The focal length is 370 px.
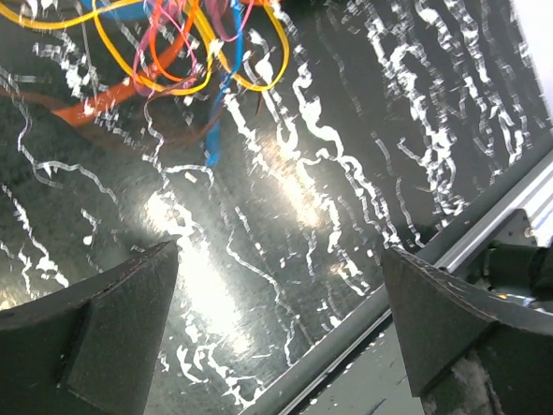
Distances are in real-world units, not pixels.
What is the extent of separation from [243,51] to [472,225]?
0.370m

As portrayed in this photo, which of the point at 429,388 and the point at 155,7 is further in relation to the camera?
the point at 155,7

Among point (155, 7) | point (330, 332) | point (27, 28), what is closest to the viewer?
point (27, 28)

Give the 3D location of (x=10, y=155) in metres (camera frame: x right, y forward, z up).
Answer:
(-0.184, 0.255, 0.036)

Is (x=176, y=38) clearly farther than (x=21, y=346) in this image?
Yes

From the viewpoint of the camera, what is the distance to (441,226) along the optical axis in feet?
1.437

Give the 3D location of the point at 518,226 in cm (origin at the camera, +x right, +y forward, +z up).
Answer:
(33.5, 49.1, -2.6)

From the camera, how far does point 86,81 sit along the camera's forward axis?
27.6cm

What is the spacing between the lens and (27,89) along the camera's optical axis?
26.0cm

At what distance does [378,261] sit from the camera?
1.291 ft

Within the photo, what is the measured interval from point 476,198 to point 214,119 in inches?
14.24

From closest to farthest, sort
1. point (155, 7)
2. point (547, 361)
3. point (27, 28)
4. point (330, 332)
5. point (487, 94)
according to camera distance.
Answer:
point (547, 361), point (27, 28), point (155, 7), point (330, 332), point (487, 94)

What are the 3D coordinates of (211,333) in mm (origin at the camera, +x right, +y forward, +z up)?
(-56, 312, -108)

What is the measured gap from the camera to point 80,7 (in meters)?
0.276

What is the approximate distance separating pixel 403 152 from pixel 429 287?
0.340 m

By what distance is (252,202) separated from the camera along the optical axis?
0.331 meters

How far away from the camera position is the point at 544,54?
53.6 centimetres

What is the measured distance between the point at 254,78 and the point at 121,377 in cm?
28.8

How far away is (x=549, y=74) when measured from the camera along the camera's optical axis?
0.544m

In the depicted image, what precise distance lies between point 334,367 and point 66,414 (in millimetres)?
333

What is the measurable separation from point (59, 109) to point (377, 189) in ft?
0.990

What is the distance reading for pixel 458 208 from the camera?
0.452 m

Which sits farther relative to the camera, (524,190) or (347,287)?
(524,190)
